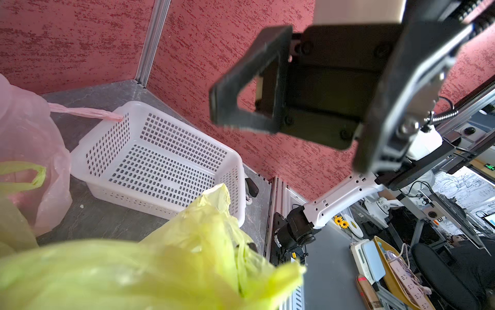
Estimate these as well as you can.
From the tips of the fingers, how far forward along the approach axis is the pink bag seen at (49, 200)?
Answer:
about 12.7 cm
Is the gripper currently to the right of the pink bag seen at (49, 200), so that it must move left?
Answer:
yes
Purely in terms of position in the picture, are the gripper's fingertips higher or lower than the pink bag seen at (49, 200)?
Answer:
lower
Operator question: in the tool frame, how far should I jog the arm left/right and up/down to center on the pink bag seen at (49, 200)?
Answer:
27.5 cm left, 7.6 cm down
